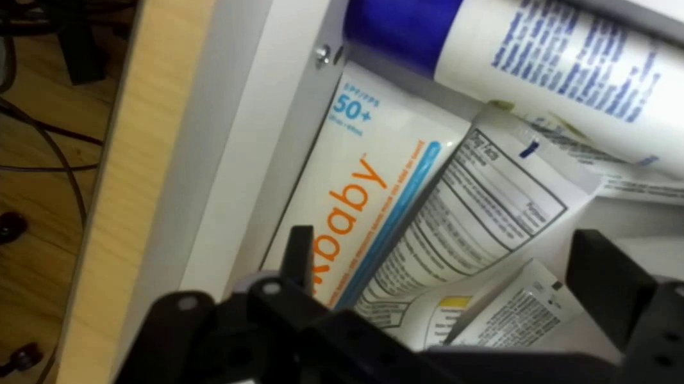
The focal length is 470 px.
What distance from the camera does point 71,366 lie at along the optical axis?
154 millimetres

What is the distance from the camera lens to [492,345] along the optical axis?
0.658 feet

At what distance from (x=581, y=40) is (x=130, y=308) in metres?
0.154

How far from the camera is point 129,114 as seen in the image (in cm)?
12.3

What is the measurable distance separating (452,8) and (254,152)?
0.247 feet

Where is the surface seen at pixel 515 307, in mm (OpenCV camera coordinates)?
(73, 49, 195)

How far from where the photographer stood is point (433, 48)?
0.149m

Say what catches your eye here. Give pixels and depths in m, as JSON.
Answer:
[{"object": "blue-capped bottle", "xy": [545, 53], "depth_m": 0.136}, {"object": "small white tube", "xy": [519, 310], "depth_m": 0.195}, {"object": "orange-lettered tube", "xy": [359, 182], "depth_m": 0.188}]

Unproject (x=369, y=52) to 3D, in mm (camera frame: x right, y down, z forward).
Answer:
(10, -50, 168)

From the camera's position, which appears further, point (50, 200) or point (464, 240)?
point (50, 200)

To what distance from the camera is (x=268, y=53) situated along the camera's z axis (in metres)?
0.140

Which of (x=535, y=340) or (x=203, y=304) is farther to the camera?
(x=535, y=340)

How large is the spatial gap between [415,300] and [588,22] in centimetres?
11.2

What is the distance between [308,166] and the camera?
0.193 metres

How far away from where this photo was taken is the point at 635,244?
165 mm

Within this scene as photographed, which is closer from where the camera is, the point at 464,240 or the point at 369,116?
the point at 464,240

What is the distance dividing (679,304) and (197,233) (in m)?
0.140

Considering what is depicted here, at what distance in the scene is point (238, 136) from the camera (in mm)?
150
